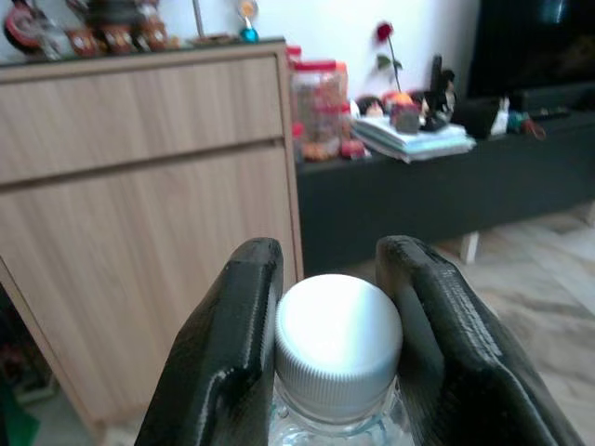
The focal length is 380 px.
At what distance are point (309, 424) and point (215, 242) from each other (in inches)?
28.25

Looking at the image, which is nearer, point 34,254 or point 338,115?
point 34,254

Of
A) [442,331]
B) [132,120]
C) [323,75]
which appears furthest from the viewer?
[323,75]

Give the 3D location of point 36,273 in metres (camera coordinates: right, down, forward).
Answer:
(-0.477, 0.097, 0.681)

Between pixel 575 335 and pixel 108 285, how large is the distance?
1.264 metres

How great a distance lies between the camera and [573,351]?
3.484 ft

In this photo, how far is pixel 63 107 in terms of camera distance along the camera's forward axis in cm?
58.2

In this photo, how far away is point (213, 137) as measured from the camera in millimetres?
679

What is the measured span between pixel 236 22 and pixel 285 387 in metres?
1.202

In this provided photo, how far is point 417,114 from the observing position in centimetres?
101.5

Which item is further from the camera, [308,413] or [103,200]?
[103,200]

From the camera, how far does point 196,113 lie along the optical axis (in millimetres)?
652

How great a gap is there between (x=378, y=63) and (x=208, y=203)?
0.889 m

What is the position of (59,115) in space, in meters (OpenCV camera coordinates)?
(-0.374, -0.162, 0.584)

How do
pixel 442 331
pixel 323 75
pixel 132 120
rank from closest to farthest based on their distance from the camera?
pixel 442 331
pixel 132 120
pixel 323 75

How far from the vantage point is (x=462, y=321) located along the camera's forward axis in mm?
61

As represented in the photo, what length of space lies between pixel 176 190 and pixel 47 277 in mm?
282

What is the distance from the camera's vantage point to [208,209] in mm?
738

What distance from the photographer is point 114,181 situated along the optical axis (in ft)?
2.155

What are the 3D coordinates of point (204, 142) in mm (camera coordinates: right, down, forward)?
(-173, -139, 678)

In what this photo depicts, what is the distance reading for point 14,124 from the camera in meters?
0.570

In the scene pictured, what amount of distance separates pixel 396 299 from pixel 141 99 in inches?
25.08

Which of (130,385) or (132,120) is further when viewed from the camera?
(130,385)
